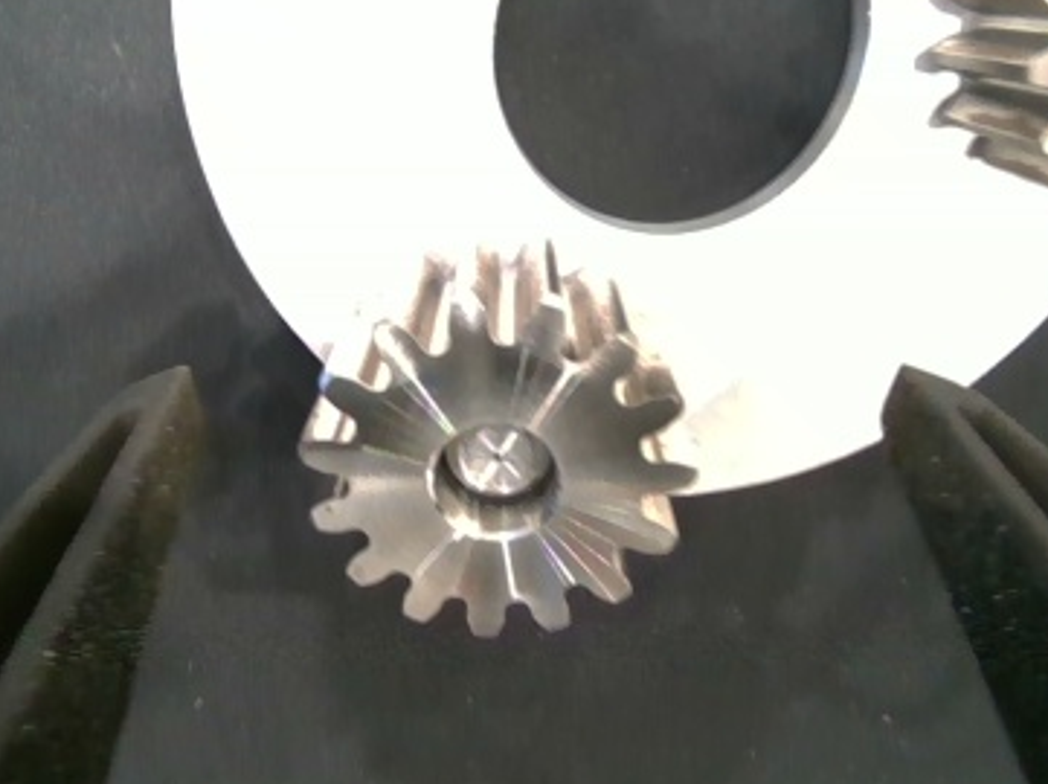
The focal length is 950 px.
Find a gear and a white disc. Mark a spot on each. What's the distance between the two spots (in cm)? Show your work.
Gear: at (489, 425), depth ≈ 10.7 cm
White disc: at (910, 259), depth ≈ 13.9 cm
Gap in the image plane ≈ 6.8 cm
Depth gap = 13.9 − 10.7 = 3.2 cm
Distance = √(gap in the image plane² + depth gap²) = √(6.8² + 3.2²) = 7.5 cm
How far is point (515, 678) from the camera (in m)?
0.18
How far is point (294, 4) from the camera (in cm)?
12.7
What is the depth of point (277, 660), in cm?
18.6
